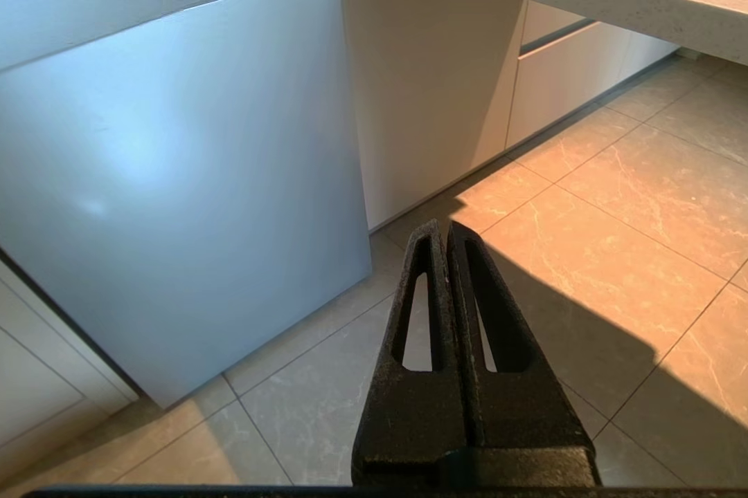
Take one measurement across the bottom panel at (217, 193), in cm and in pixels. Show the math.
Real size ≈ 59.6 cm
Edges: (15, 260), (356, 148)
Apparent size = √((356 − 15)² + (260 − 148)²) = 359 px
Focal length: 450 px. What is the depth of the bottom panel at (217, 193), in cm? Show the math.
Distance = focal length × real size ÷ apparent size = 450 × 59.6 ÷ 359 = 74.7 cm
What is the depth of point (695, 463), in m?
0.91
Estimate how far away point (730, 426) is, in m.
0.96
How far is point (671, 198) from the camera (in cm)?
144.9
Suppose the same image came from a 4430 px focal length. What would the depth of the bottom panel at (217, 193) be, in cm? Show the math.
Distance = focal length × real size ÷ apparent size = 4430 × 59.6 ÷ 359 = 735.5 cm
